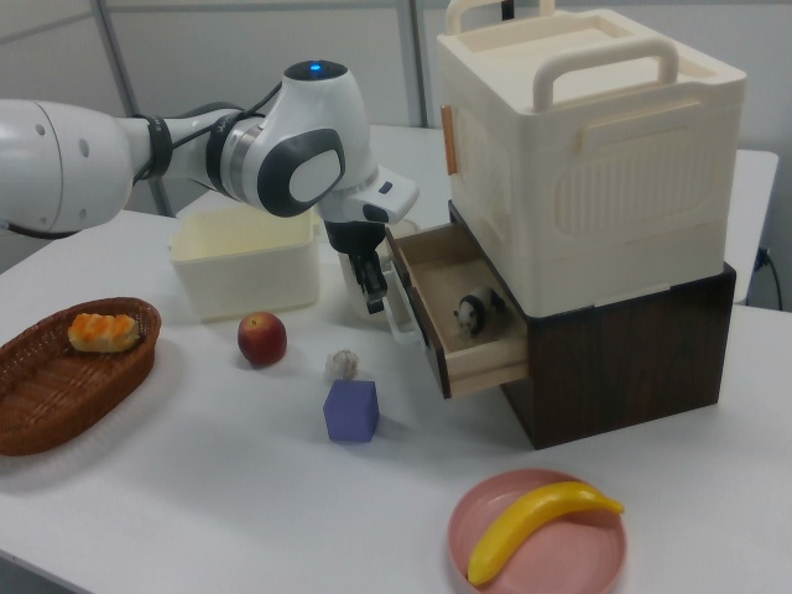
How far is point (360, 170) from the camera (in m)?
0.86
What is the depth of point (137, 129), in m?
0.75
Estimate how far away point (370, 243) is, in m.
0.93
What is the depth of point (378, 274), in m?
0.99
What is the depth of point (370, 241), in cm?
92.8
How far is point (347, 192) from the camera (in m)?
0.87
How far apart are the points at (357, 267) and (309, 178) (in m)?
0.20
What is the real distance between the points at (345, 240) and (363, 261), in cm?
3.8
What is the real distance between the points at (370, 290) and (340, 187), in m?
0.14
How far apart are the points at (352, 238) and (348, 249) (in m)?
0.02
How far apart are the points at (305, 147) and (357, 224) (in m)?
0.15
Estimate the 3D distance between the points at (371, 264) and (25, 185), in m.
0.45
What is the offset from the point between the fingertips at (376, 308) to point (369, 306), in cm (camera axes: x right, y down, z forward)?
-1.0, -0.4, -1.7
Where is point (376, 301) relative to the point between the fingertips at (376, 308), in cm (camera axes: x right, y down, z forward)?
0.1, -1.0, -2.8
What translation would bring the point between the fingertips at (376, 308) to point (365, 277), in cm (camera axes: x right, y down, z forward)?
-1.3, -4.1, -7.4
